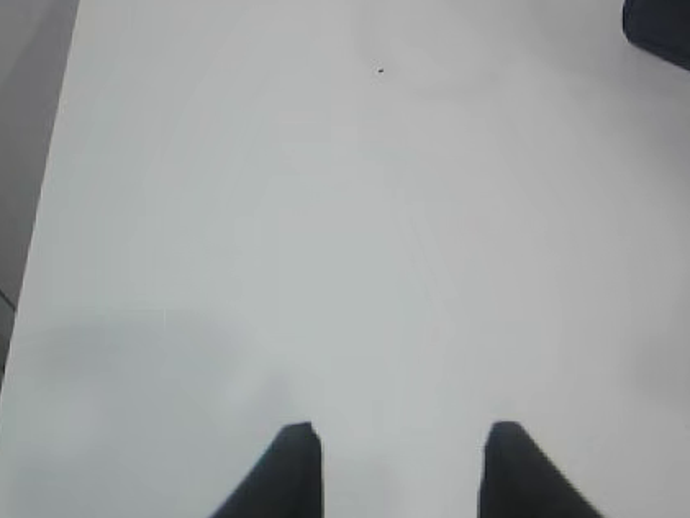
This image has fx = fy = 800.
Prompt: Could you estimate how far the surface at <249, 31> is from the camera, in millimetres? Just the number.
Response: 533

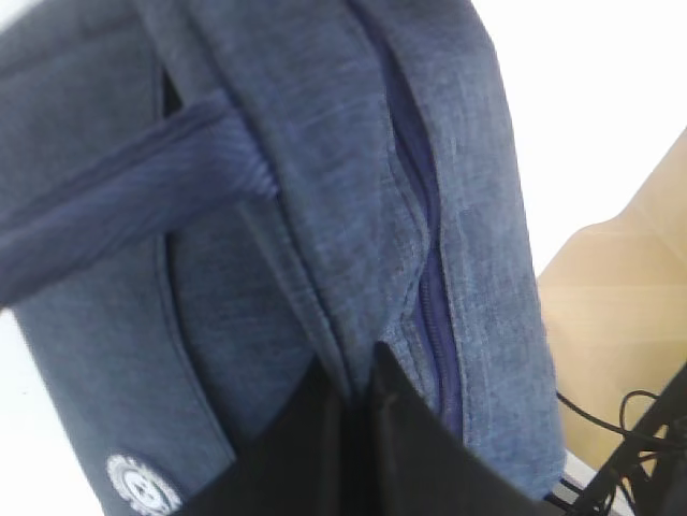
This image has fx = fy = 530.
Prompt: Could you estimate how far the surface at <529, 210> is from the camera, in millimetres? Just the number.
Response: 436

